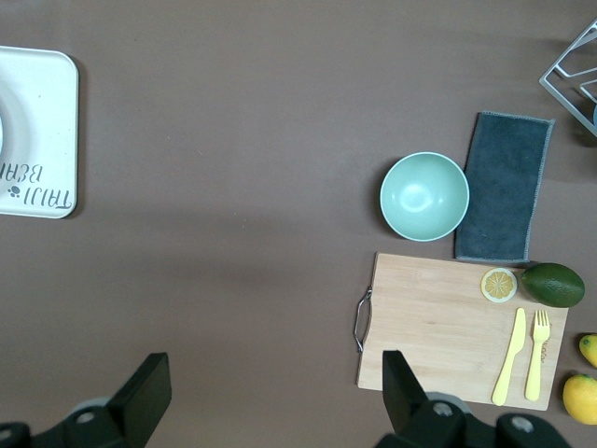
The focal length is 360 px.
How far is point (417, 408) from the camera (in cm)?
11.1
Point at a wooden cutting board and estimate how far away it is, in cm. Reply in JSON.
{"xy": [449, 316], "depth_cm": 60.0}
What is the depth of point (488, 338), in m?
0.60
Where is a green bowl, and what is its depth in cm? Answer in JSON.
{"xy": [424, 195], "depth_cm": 57.8}
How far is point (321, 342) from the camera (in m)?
0.62
